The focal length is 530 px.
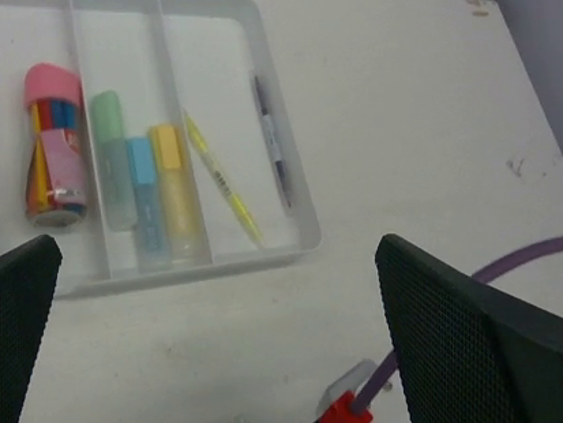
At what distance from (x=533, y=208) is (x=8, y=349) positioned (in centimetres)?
63.9

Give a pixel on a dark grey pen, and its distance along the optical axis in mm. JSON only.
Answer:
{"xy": [269, 134], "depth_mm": 507}

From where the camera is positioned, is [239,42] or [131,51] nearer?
[131,51]

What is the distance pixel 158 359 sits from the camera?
1.307 feet

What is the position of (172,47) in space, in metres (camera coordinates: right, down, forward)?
(-0.104, -0.157, 0.494)

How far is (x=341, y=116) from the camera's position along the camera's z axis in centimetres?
56.2

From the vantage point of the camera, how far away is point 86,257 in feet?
1.300

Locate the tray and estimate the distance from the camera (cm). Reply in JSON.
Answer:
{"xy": [11, 30], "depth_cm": 42.8}

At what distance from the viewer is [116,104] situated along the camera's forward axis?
42.9cm

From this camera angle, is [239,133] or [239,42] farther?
[239,42]

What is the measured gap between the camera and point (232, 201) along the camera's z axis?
1.527ft

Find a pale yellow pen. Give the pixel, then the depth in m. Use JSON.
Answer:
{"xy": [224, 180], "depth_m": 0.468}

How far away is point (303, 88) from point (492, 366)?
492 millimetres

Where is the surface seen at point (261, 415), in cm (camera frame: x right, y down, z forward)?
(-1.7, 15.8, 42.0)

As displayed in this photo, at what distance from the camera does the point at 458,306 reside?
0.098 m

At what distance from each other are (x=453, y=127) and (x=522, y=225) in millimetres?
136

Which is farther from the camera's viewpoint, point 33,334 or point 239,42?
point 239,42

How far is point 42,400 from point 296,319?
208 millimetres

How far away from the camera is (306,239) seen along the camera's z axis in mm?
479

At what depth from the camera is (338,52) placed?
23.37 inches

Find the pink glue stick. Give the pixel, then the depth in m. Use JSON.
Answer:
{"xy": [53, 145], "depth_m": 0.372}
